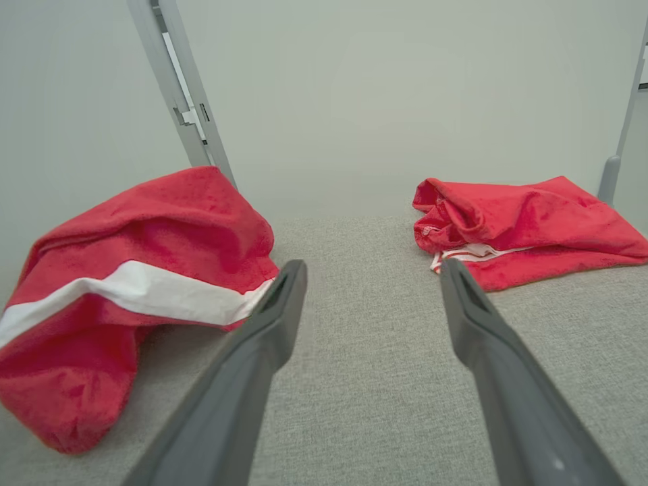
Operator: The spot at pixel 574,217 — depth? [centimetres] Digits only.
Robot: 29.1
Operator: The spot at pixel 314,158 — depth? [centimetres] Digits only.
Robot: 76.4
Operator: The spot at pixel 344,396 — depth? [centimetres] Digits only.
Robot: 21.7
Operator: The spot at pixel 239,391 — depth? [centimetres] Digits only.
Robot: 6.7
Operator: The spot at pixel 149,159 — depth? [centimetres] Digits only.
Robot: 76.0
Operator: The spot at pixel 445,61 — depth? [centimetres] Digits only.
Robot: 66.6
